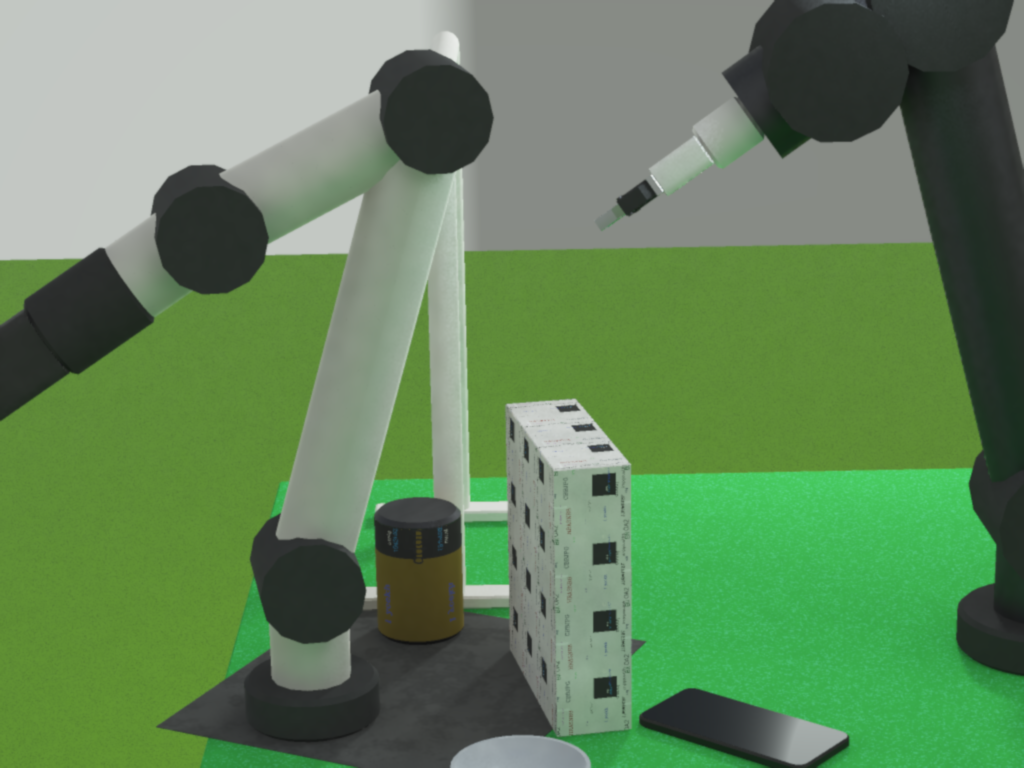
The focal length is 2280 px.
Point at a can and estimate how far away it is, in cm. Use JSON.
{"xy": [419, 570], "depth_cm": 190.7}
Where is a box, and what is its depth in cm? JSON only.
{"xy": [570, 565], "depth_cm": 171.2}
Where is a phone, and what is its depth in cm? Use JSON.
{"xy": [744, 730], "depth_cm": 173.8}
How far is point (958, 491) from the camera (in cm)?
229.3
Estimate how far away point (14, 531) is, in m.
4.141
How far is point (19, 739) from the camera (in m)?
3.280
